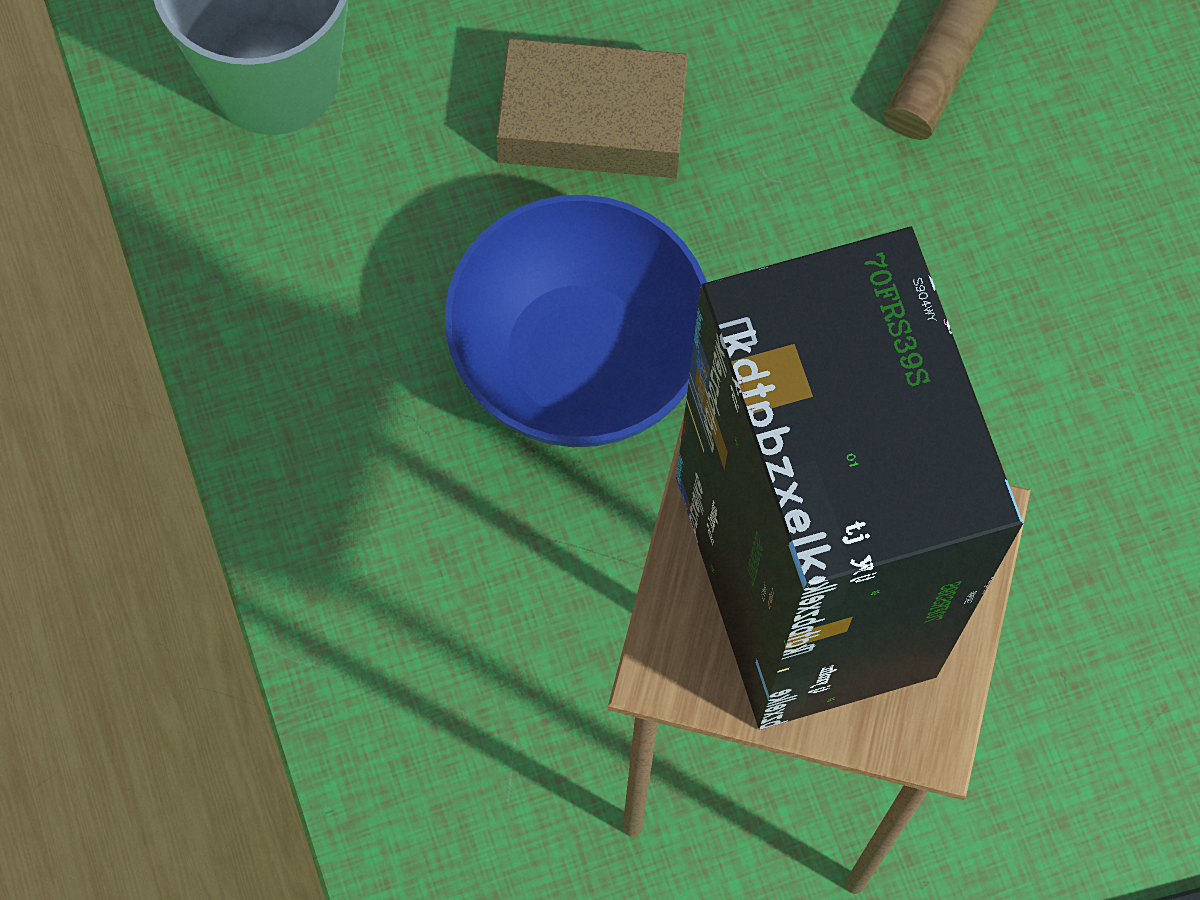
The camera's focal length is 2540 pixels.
The width across the box located at column 591, row 108 works out to 5.8 centimeters.
In this image, the depth of the box located at column 591, row 108 is roughly 118.3 centimeters.
The real-world length of the box located at column 591, row 108 comes to approximately 8.4 centimeters.
